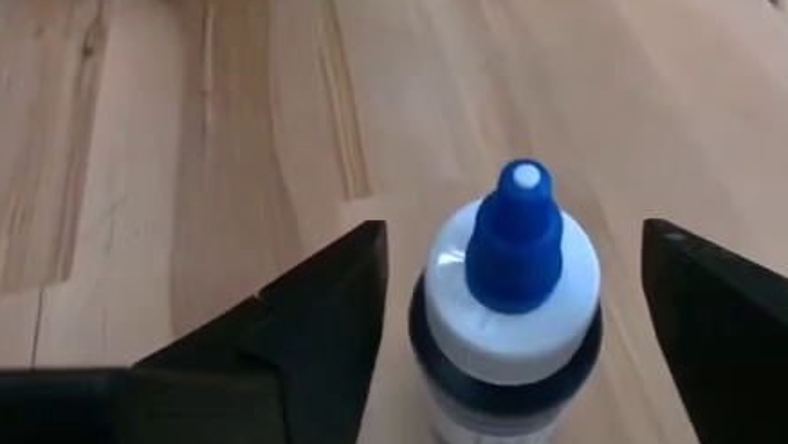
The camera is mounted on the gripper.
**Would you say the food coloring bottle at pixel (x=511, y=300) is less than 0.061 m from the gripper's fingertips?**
yes

